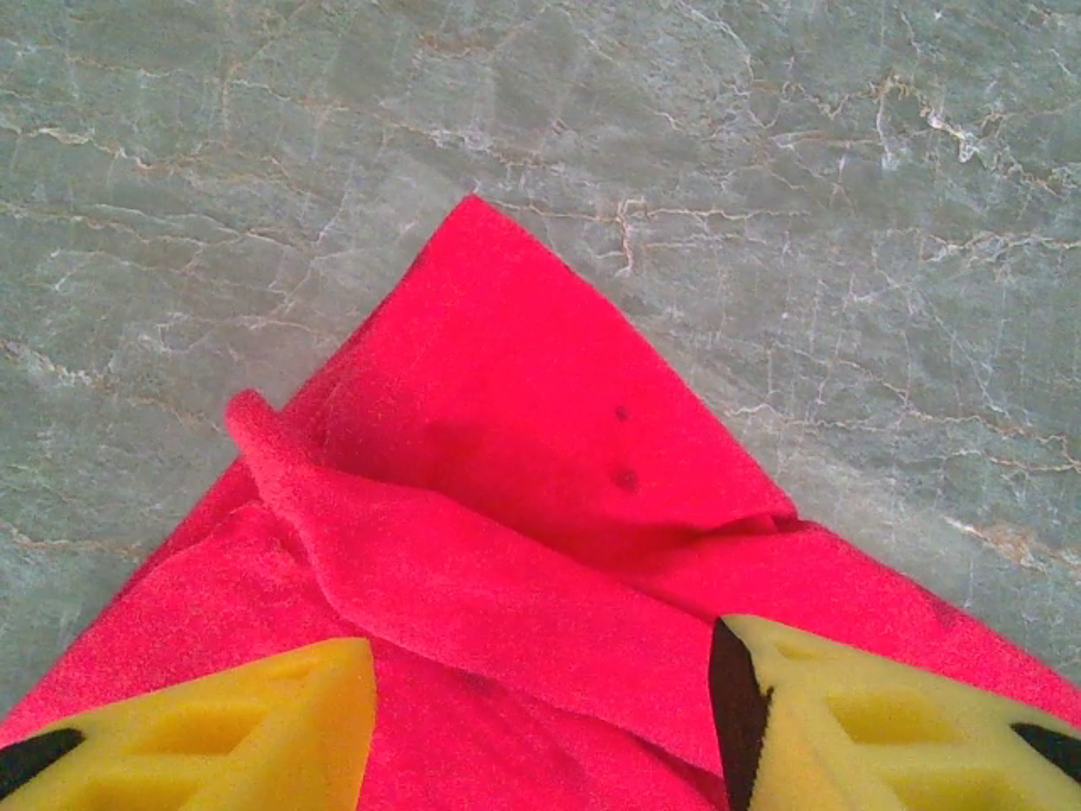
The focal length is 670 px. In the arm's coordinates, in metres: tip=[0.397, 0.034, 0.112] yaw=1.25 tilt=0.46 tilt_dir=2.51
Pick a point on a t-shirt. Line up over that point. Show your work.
T-shirt: pixel (507, 387)
Spot straight below the gripper: (502, 544)
Gap right in the image: about 0.003 m
Gap up in the image: about 0.038 m
Image right, in the arm's axes = (cos(yaw), sin(yaw)) = (cos(1.25), sin(1.25)) = (0.315, 0.949)
Image up, in the arm's axes = (-sin(yaw), cos(yaw)) = (-0.949, 0.315)
Move = gap right * image right + gap up * image up = 0.003 * (0.315, 0.949) + 0.038 * (-0.949, 0.315) = (-0.035, 0.015) m
Target = tip + move = (0.397, 0.034) + (-0.035, 0.015) = (0.362, 0.049) m
Distance to move = sqrt((-0.035)^2 + 0.015^2) = 0.038 m
Already lined up (within 0.02 m)? 0.038 >= 0.02, so no
